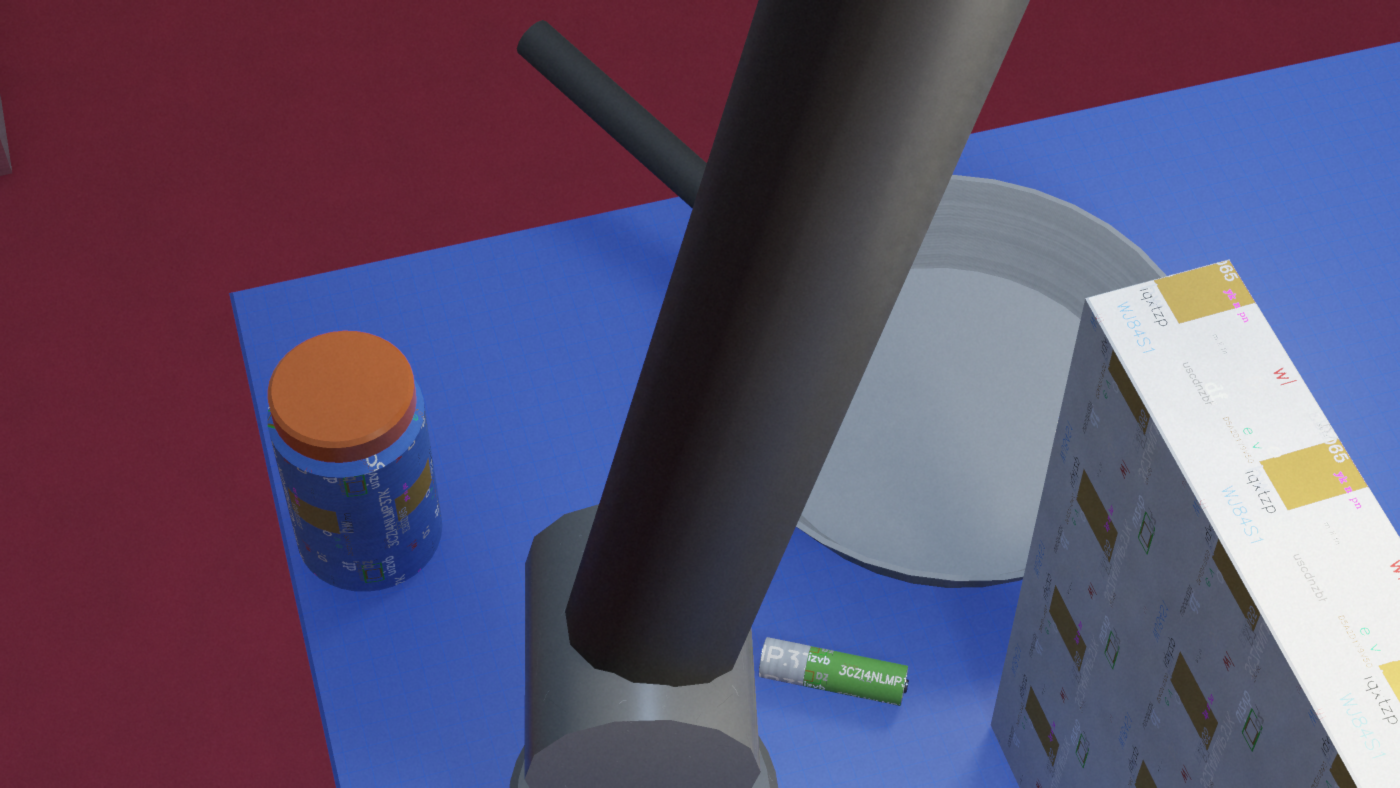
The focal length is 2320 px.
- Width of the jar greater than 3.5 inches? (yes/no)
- No
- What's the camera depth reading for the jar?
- Approximately 38.8 inches
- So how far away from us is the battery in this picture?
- Approximately 40.5 inches
